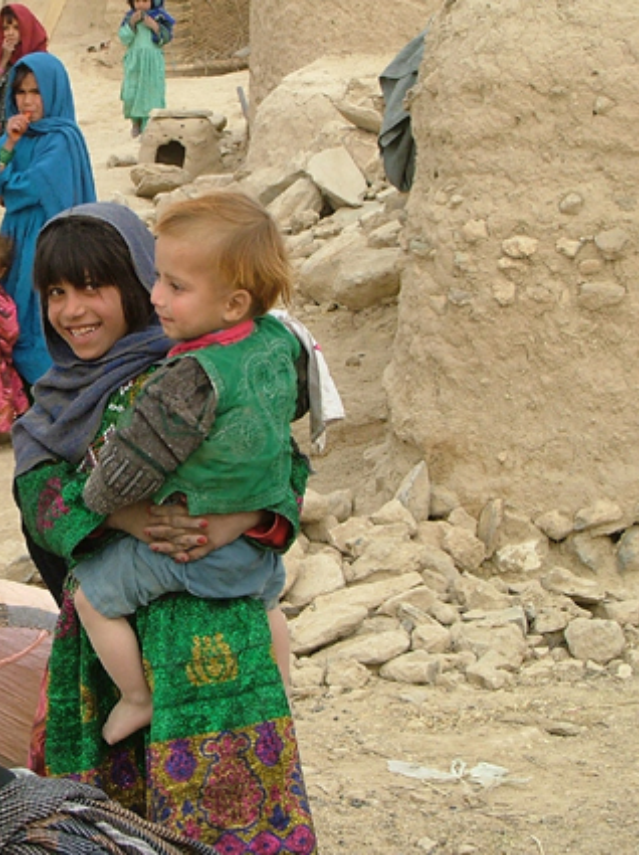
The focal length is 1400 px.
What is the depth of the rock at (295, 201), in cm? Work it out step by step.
Edge pixels: (275, 220), (318, 189)
Physical span ≈ 30.6 cm
Apparent span = √((318 − 275)² + (220 − 189)²) = 53 px
Depth = focal length × physical span ÷ apparent span = 1400 × 30.6 ÷ 53 = 808.3 cm
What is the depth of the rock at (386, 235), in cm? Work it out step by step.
Edge pixels: (367, 233), (400, 233)
Physical span ≈ 15.9 cm
Apparent span = 400 − 367 = 33 px
Depth = focal length × physical span ÷ apparent span = 1400 × 15.9 ÷ 33 = 674.5 cm
